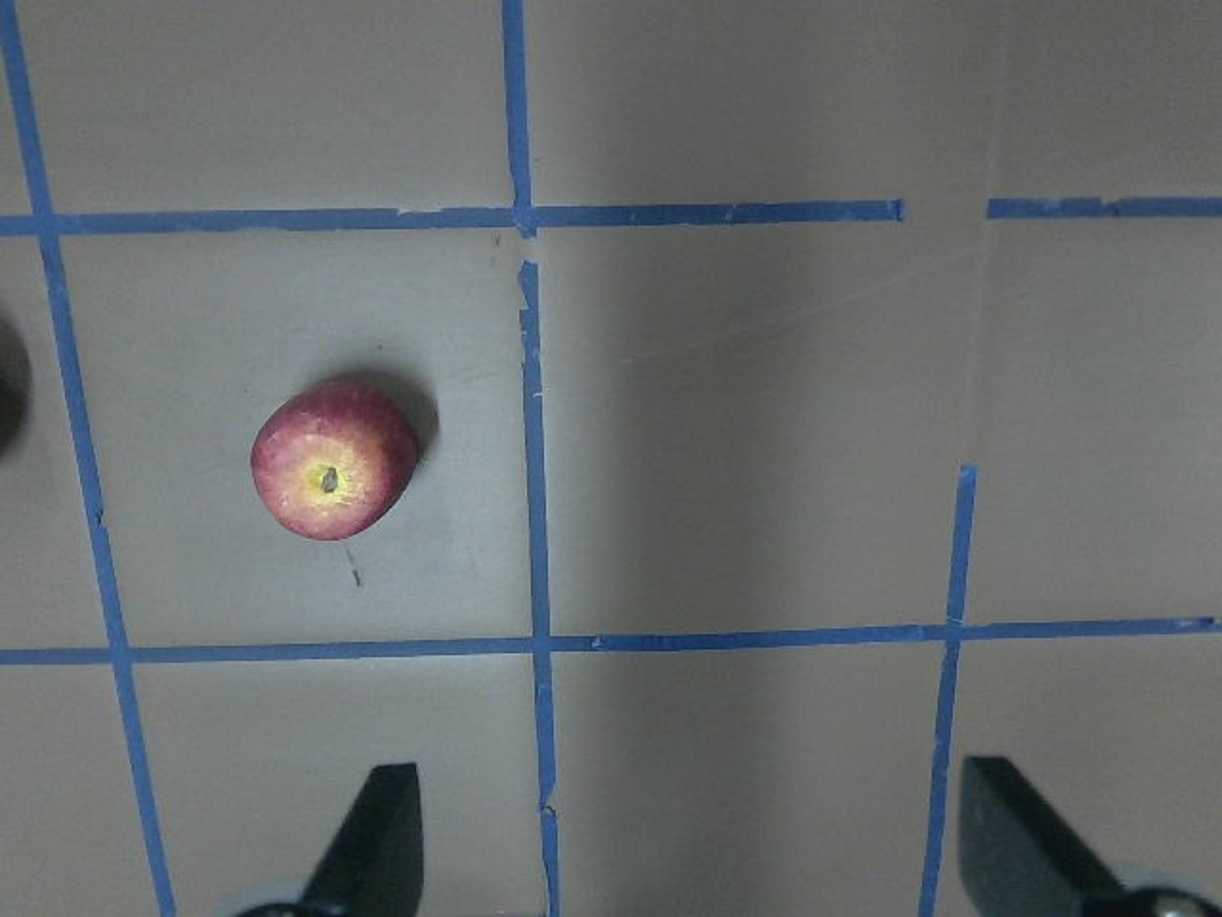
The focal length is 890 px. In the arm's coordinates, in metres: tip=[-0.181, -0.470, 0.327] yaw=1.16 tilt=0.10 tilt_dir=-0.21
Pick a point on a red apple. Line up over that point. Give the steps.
Red apple: at (333, 457)
Going straight down, the gripper lands at: (630, 441)
Error right in the picture: about -0.140 m
Error up in the picture: about 0.009 m
Picture right, in the arm's axes = (cos(yaw), sin(yaw)) = (cos(1.16), sin(1.16)) = (0.399, 0.917)
Picture up, in the arm's axes = (-sin(yaw), cos(yaw)) = (-0.917, 0.399)
Move = error right * picture right + error up * picture up = -0.140 * (0.399, 0.917) + 0.009 * (-0.917, 0.399) = (-0.064, -0.125) m
Target = tip + move = (-0.181, -0.470) + (-0.064, -0.125) = (-0.245, -0.595) m
Distance to move = sqrt((-0.064)^2 + (-0.125)^2) = 0.140 m
Lined up already (within 0.02 m)? 0.140 >= 0.02, so no
